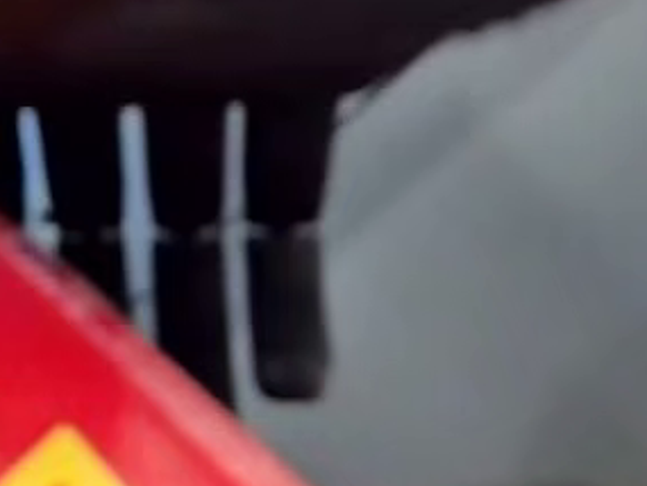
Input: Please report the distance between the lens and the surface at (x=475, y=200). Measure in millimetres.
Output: Around 298 millimetres.
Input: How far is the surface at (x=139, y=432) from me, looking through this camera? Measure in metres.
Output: 0.079 metres or so.
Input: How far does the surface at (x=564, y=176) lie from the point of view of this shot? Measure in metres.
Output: Depth: 0.297 metres.
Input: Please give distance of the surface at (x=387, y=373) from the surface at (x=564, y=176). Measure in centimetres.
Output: The distance is about 10.5 centimetres.
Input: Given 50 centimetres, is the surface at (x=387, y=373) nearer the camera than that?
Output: yes
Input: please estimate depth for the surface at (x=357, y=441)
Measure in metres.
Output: Its depth is about 0.289 metres.
